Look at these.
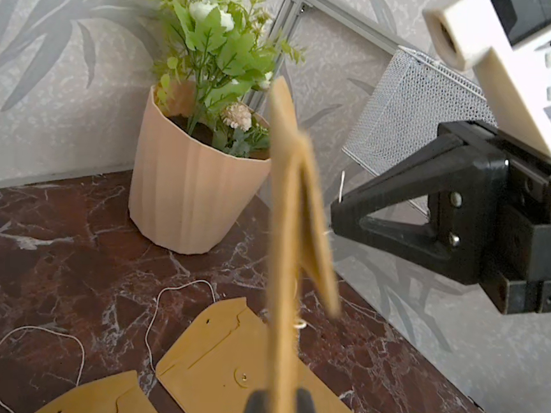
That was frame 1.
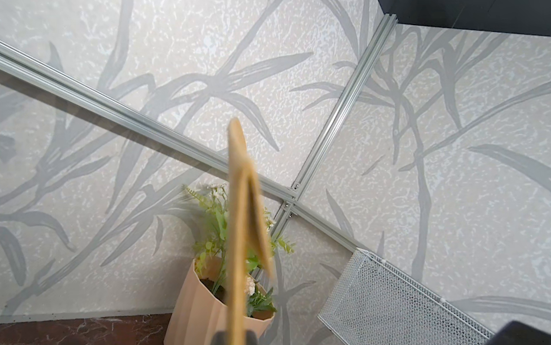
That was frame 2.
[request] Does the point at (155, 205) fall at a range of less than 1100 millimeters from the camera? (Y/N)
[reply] Y.
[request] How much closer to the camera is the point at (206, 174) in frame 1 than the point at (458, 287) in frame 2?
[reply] 129 millimeters.
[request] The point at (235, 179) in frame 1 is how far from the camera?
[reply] 563 millimeters.
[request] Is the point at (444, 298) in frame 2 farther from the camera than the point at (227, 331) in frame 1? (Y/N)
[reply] Y.
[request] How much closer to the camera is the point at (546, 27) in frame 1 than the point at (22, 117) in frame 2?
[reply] 200 millimeters.
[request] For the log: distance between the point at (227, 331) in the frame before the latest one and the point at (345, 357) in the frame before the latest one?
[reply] 185 millimeters.
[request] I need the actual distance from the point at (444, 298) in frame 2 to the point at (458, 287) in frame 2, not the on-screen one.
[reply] 35 millimeters.
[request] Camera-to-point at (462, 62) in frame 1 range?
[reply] 193 millimeters.
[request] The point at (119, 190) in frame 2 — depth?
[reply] 536 millimeters.
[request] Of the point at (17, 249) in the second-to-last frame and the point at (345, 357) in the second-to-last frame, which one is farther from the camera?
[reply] The point at (345, 357) in the second-to-last frame.
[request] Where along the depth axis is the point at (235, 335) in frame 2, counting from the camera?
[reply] 75 millimeters.
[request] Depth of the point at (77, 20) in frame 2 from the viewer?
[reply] 396 millimeters.
